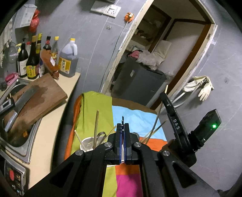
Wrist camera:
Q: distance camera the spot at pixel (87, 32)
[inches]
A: The spot at pixel (87, 32) sits 17.2 inches from the camera.
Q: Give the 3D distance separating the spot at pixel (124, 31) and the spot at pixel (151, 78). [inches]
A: As the crow flies, the spot at pixel (124, 31) to the spot at pixel (151, 78) is 32.1 inches.
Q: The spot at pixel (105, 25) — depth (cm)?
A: Looking through the camera, the spot at pixel (105, 25) is about 42.3 centimetres away.
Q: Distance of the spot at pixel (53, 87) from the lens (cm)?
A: The camera sees the spot at pixel (53, 87) at a depth of 35.4 centimetres.
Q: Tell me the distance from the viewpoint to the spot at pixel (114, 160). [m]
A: The camera is separated from the spot at pixel (114, 160) by 0.065 metres.
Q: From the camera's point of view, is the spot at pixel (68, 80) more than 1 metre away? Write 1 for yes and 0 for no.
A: 0
